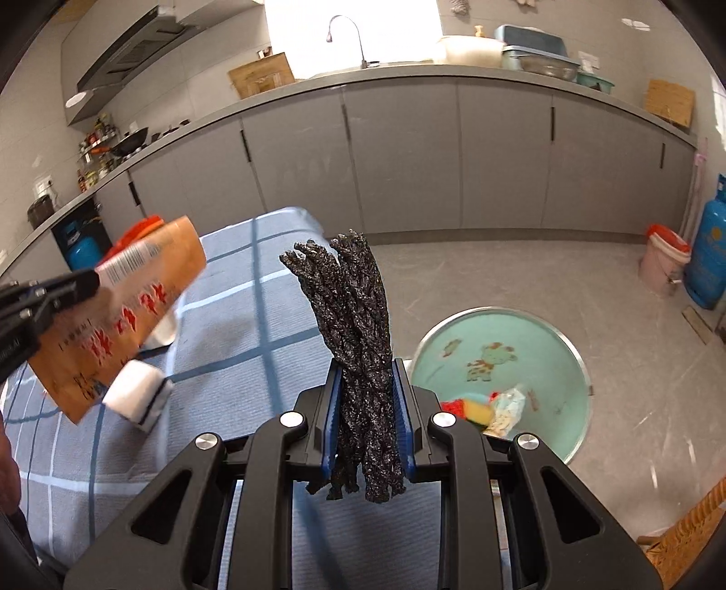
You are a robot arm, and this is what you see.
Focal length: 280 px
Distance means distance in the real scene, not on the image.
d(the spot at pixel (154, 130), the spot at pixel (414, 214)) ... 77.0 inches
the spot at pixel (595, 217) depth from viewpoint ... 38.5 inches
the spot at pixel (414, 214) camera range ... 44.6 inches
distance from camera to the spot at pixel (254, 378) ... 7.7 inches
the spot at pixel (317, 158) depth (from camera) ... 39.4 inches
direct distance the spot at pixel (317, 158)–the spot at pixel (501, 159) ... 28.8 inches
